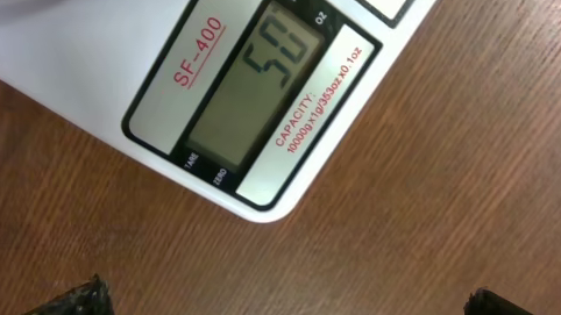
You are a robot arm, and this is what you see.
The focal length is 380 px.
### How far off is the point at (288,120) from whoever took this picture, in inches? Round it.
5

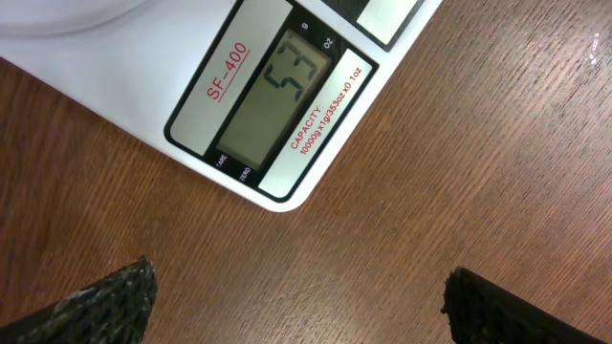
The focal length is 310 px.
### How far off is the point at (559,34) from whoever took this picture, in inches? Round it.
5

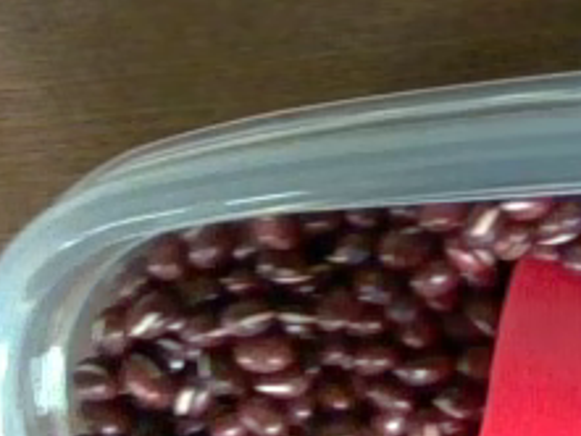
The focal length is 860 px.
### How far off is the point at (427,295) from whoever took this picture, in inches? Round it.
5

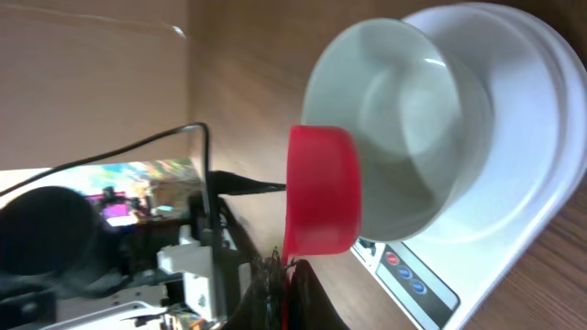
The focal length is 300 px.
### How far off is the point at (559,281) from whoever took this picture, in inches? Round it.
7

